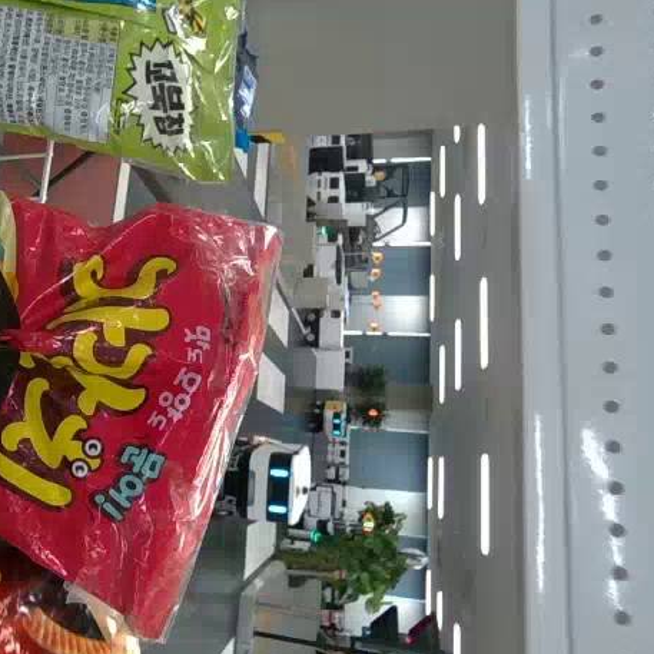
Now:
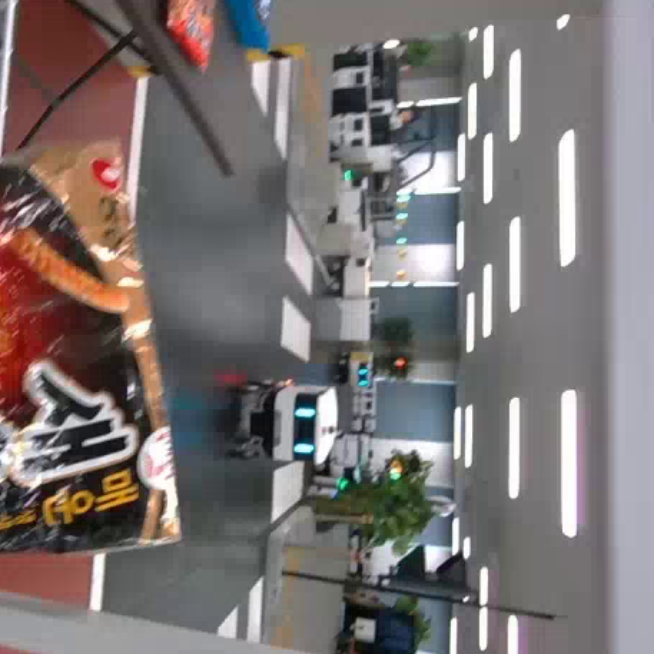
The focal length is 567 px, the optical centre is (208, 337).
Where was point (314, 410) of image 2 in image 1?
[288, 470]
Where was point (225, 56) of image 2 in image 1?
hidden
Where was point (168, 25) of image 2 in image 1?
hidden
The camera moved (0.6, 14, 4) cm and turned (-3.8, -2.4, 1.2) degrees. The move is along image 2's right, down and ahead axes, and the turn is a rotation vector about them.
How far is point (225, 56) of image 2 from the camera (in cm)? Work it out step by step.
Match in image 1: hidden, so can't triangulate
Estimated depth ≈ 151.9 cm
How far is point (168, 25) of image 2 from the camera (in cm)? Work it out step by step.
Match in image 1: hidden, so can't triangulate
Estimated depth ≈ 105.1 cm
